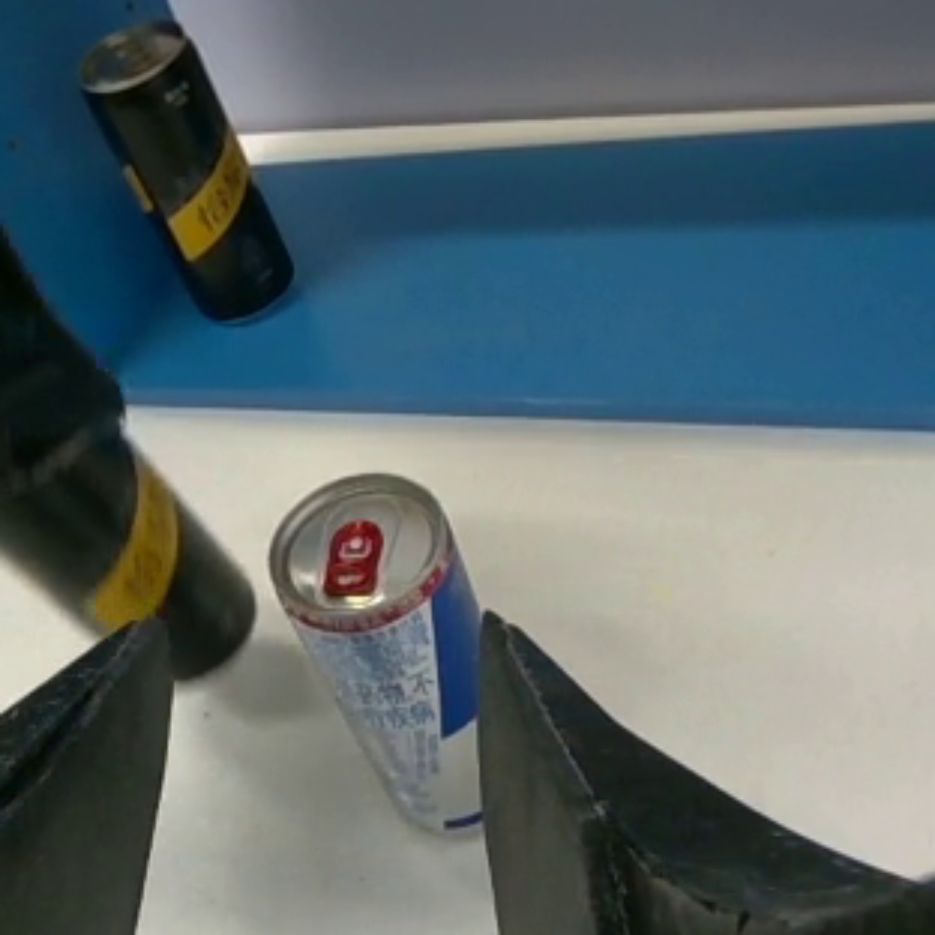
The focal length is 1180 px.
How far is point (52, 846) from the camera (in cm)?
9.5
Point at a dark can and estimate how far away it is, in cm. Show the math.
Pixel: (145, 85)
Edges: (120, 30), (259, 309)
Apparent size = √((259 − 120)² + (309 − 30)²) = 312 px
Physical size ≈ 15.0 cm
Depth = focal length × physical size / apparent size = 1180 × 15.0 / 312 = 56.7 cm
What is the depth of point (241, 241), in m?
0.59
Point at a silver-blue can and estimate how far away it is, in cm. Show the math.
Pixel: (367, 558)
Edges: (333, 691), (478, 618)
Apparent size = √((478 − 333)² + (691 − 618)²) = 162 px
Physical size ≈ 4.7 cm
Depth = focal length × physical size / apparent size = 1180 × 4.7 / 162 = 34.2 cm
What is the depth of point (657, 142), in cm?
62.7
